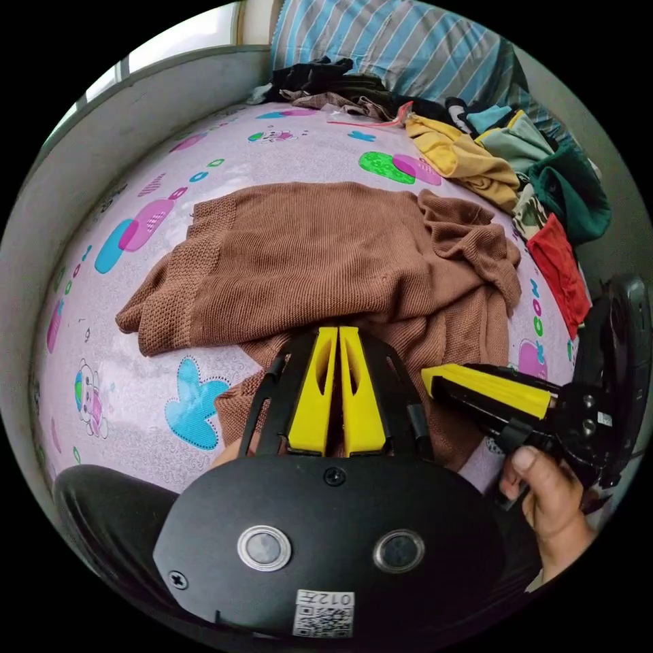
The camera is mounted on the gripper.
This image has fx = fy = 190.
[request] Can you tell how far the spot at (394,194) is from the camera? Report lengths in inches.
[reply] 10.7 in
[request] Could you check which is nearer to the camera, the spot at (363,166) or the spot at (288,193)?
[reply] the spot at (288,193)
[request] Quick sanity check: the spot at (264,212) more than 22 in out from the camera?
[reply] nope
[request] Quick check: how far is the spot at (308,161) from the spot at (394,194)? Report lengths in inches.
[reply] 7.5 in
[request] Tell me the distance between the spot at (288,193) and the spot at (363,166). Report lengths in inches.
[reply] 7.6 in
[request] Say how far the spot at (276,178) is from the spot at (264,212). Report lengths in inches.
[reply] 4.4 in
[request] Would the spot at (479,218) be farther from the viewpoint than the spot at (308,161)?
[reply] nope
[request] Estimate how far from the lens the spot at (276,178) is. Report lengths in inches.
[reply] 10.7 in
